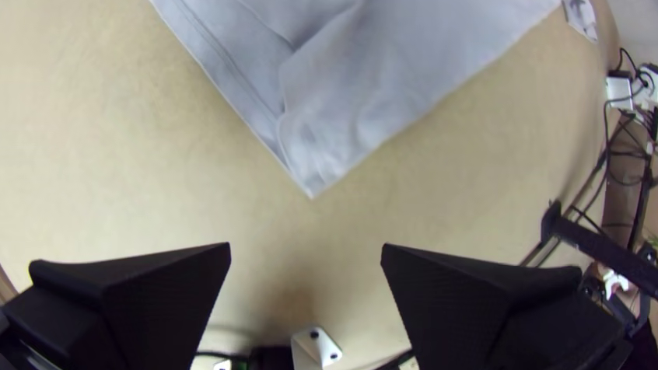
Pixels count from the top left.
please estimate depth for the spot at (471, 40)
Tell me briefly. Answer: Somewhere near 6.8 inches.
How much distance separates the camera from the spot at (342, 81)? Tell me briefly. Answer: Approximately 6.3 inches.
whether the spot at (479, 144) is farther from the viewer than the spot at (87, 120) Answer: Yes
